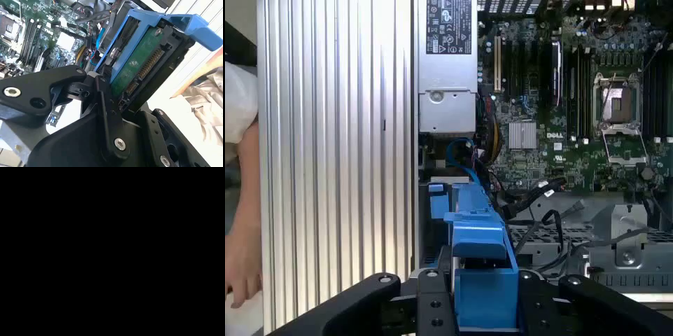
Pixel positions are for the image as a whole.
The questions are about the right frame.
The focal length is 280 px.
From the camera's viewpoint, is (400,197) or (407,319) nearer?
(407,319)

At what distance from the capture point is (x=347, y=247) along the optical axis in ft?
1.600

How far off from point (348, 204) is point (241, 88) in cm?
28.0

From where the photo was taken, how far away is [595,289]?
10.3 cm

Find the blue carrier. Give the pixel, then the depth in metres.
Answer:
(481, 269), 0.106 metres

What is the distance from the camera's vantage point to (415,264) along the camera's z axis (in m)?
0.314

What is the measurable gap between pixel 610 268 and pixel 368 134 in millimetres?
426

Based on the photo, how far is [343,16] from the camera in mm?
475

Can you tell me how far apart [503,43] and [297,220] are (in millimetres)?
460

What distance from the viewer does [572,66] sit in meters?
0.428

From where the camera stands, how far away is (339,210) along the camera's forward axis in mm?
486

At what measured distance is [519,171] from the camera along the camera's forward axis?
0.451 meters

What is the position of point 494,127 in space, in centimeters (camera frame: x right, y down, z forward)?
(6.1, -5.9, 37.1)

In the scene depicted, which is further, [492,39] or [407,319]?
[492,39]

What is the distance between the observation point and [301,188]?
48.4 cm

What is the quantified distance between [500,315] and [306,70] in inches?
20.27

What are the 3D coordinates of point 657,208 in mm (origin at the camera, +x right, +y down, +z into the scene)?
(342, 62, 449)

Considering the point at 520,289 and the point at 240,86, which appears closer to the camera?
the point at 520,289
